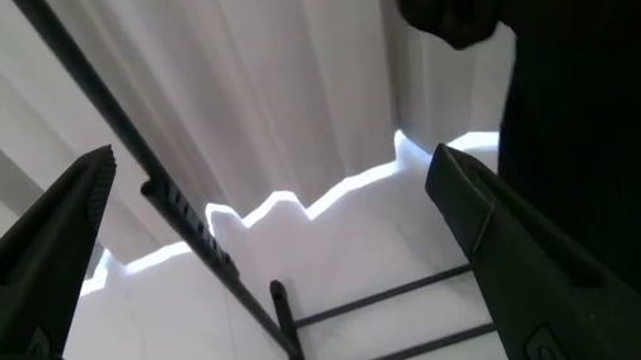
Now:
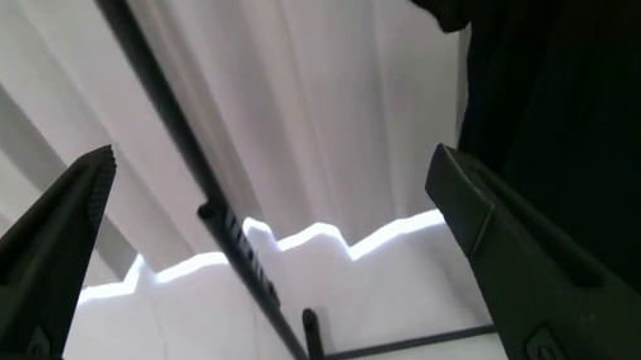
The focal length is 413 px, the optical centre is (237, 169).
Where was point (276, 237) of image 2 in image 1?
[241, 216]
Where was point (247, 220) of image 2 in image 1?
[209, 205]
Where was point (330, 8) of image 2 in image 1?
out of view
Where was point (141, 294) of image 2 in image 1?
[112, 288]
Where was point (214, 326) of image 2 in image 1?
[187, 309]
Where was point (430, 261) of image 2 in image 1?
[384, 221]
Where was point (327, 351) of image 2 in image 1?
[296, 317]
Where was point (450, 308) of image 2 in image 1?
[405, 260]
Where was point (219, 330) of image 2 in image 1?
[192, 312]
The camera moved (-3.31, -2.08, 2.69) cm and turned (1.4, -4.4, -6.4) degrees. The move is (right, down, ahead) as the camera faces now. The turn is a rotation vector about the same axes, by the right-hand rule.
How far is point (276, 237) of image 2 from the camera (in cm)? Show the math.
In image 1: (241, 216)
Lens distortion: small
With the camera's turn undone = (241, 216) rotated by (-1.4, 4.4, 6.4) degrees = (267, 228)
Disparity in x = 267 - 276 = -9 px, too small to triangulate
Estimated depth ≈ 121.2 cm
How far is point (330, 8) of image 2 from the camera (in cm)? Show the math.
In image 1: out of view, so can't triangulate
Estimated depth ≈ 74.1 cm
